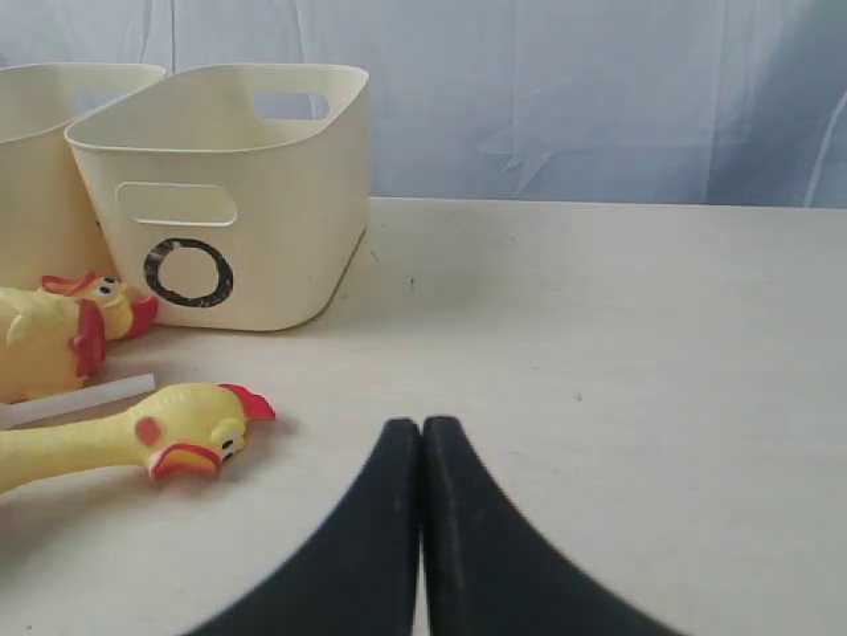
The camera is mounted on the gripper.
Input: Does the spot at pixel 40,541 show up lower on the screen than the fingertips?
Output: Yes.
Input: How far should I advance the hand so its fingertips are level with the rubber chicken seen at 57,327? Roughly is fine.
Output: 28 centimetres.
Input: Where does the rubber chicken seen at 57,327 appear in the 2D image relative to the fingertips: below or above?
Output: Above.
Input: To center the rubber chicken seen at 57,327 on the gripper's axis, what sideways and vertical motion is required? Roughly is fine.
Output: 22 centimetres left / 9 centimetres down.
